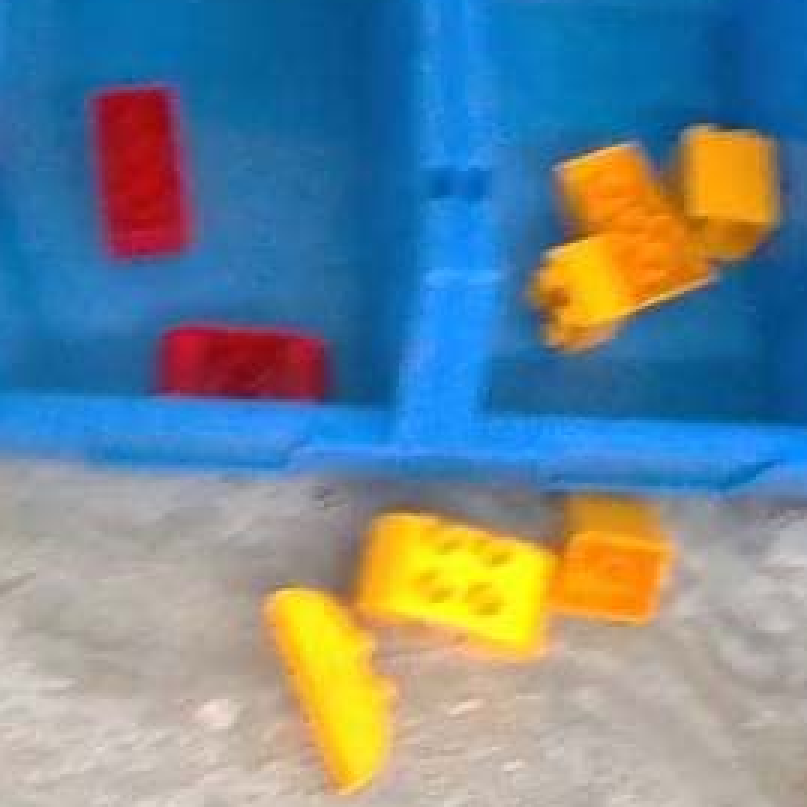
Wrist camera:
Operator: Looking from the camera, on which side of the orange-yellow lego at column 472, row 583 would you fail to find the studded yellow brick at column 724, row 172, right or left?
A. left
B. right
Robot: A. left
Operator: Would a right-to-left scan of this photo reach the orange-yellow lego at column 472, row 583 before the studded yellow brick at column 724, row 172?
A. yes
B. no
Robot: B. no
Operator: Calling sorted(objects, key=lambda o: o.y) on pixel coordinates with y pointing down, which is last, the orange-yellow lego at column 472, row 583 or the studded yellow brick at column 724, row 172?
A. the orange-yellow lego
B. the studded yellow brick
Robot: A. the orange-yellow lego
